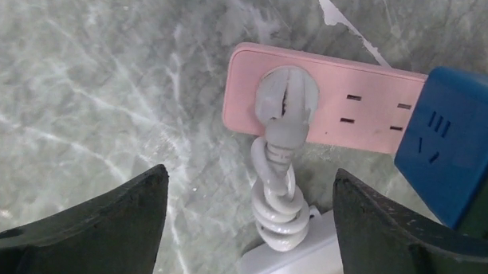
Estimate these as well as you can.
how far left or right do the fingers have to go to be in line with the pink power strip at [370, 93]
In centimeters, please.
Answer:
6.0 centimeters right
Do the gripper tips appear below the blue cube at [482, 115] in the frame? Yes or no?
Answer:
yes
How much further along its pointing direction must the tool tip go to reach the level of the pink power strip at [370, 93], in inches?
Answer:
1.8 inches
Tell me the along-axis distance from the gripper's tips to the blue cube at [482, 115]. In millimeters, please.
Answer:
9 millimeters
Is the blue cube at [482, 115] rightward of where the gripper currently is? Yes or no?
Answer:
yes
